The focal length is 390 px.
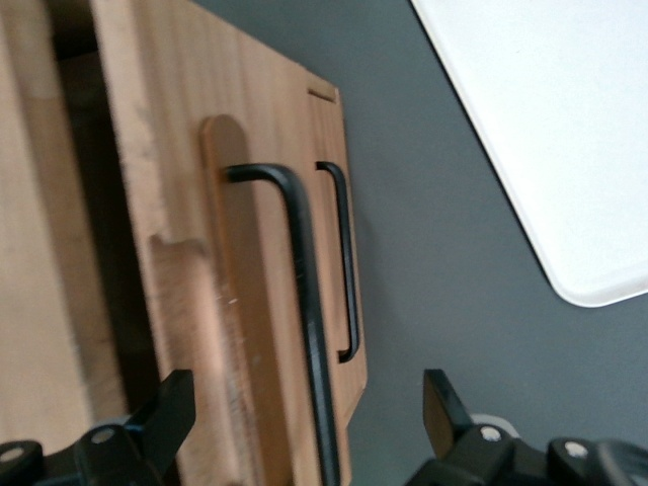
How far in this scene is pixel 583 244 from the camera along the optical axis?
1.211ft

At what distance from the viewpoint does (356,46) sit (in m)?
0.401

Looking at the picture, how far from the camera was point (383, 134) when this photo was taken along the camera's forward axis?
411mm

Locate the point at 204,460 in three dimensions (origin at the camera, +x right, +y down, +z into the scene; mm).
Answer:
(-55, 96, 172)

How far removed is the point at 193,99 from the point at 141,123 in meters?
0.034

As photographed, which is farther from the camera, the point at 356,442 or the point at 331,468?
the point at 356,442

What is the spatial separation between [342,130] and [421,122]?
0.082 meters

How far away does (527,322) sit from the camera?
40.0 cm

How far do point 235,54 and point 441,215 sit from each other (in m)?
0.266

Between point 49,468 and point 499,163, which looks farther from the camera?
point 499,163

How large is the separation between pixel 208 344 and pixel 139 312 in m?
0.094

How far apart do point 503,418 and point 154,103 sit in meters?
0.455

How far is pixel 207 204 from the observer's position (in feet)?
0.578

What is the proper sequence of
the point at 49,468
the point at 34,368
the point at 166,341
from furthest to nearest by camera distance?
the point at 34,368, the point at 166,341, the point at 49,468

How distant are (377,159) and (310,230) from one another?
0.846ft

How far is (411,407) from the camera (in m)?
0.464

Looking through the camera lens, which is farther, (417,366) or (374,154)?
(417,366)

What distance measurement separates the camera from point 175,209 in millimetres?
159

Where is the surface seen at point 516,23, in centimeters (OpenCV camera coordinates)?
(17.2, -20.0, 35.2)

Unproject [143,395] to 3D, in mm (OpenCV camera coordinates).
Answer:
(-109, 89, 228)

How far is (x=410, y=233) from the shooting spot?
1.386 ft

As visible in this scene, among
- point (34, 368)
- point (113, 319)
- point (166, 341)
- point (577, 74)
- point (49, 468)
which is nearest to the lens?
point (49, 468)

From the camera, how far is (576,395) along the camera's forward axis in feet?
1.304
